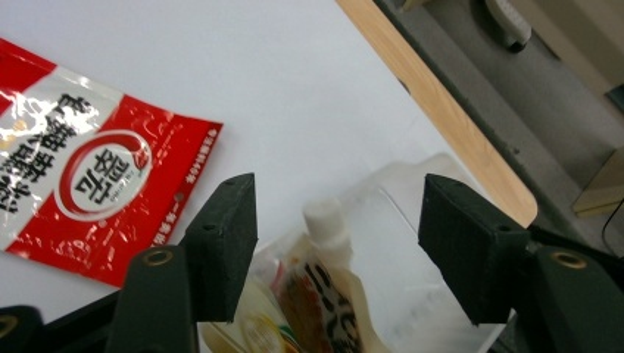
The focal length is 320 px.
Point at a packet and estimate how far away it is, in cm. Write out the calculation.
Pixel: (105, 155)
Edges: (41, 262), (108, 89)
Apparent span = √((108 - 41)² + (262 - 89)²) = 186 px
Physical span ≈ 15.7 cm
Depth = focal length · physical span / apparent span = 320 · 15.7 / 186 = 27.0 cm
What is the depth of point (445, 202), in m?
0.088
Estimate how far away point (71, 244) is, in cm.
23.7
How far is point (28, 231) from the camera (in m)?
0.234
